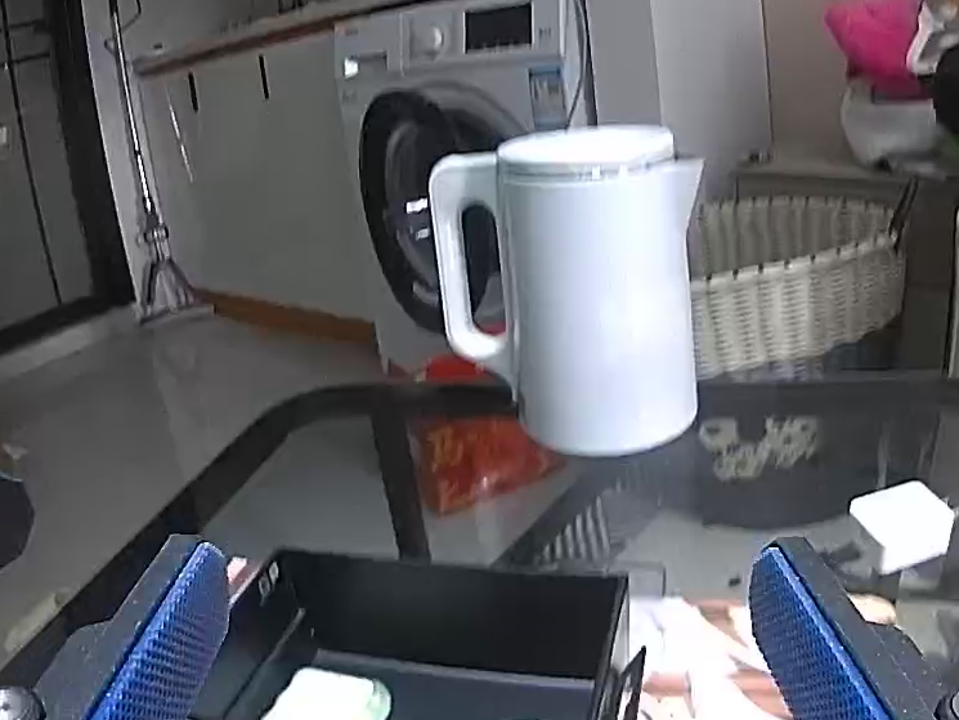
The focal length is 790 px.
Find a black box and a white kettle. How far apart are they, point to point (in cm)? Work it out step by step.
Black box: at (470, 651), depth ≈ 36.6 cm
White kettle: at (592, 353), depth ≈ 56.1 cm
Gap in the image plane ≈ 16.5 cm
Depth gap = 56.1 - 36.6 = 19.5 cm
Straight-line distance = √(gap in the image plane² + depth gap²) = √(16.5² + 19.5²) = 25.5 cm
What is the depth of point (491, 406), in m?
0.683
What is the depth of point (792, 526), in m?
0.460
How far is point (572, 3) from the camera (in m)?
1.258
